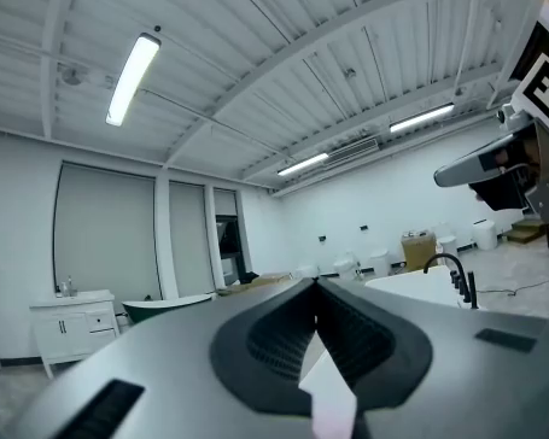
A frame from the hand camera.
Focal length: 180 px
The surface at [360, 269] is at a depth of 390.7 centimetres.
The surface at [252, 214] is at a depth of 448.0 centimetres.
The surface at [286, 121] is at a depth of 249.7 centimetres.
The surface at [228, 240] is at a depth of 413.1 centimetres.
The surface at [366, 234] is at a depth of 386.8 centimetres.
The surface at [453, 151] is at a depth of 251.9 centimetres.
